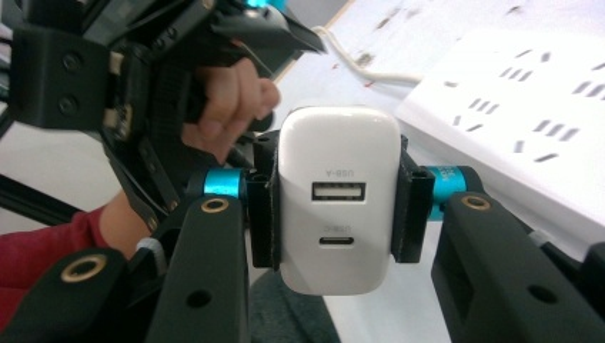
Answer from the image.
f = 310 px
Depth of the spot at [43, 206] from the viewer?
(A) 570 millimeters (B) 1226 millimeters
B
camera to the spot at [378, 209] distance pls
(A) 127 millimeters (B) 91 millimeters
B
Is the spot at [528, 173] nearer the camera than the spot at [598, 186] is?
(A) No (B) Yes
A
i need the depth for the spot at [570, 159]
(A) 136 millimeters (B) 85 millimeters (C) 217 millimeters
A
